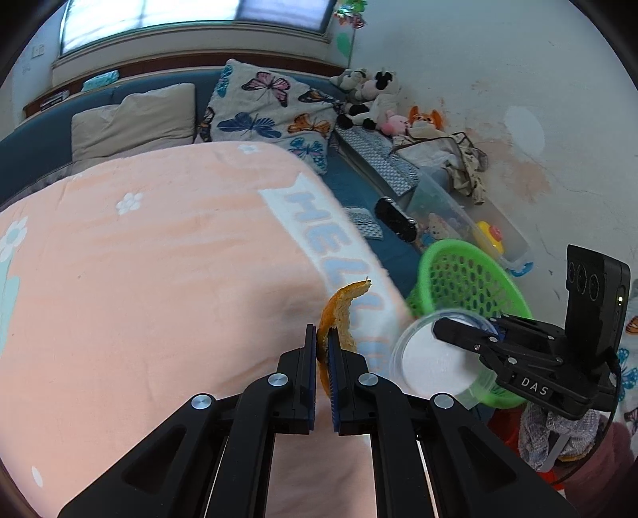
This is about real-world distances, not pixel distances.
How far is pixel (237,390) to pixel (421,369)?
Somewhere around 0.14 m.
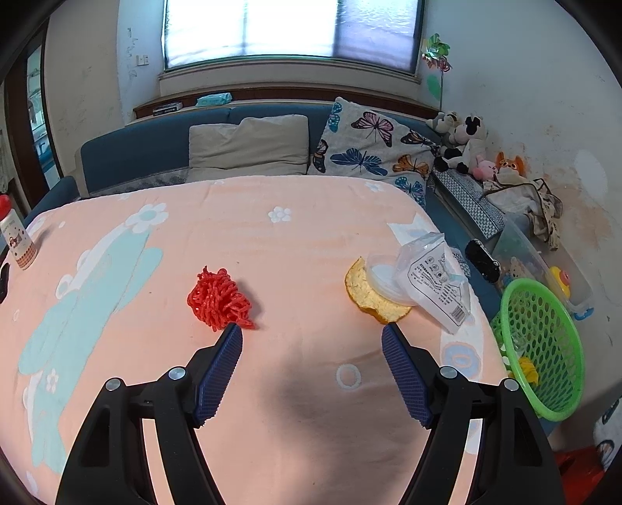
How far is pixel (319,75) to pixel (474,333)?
Somewhere around 1.85 m.
